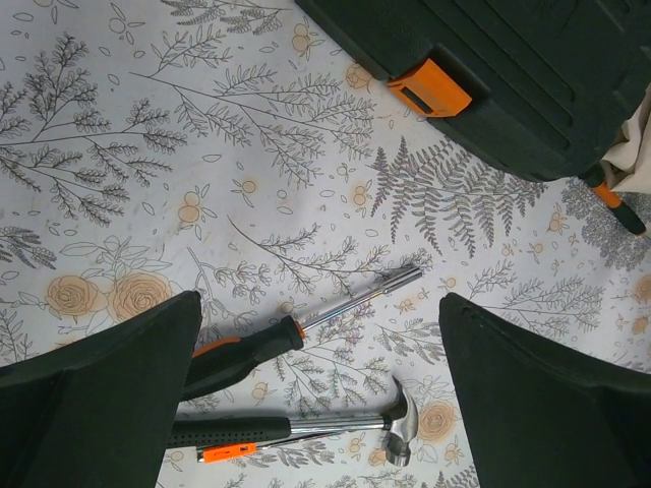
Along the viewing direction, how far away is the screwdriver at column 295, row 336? From the lens, the screwdriver at column 295, row 336 is about 26.6 cm away.
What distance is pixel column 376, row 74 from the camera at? Pixel column 376, row 74 sits 25.3 cm from the camera.
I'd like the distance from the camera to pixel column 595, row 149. The range from the camera to pixel column 595, row 149 is 25.0 cm.
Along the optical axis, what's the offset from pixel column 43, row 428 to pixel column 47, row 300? Seen from the camera, pixel column 47, row 300 lies further off than pixel column 43, row 428 by about 17.5 cm.
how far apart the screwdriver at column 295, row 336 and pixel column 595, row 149 distance from the screwdriver at column 295, row 336 to pixel column 595, row 149 is roughly 22.9 cm
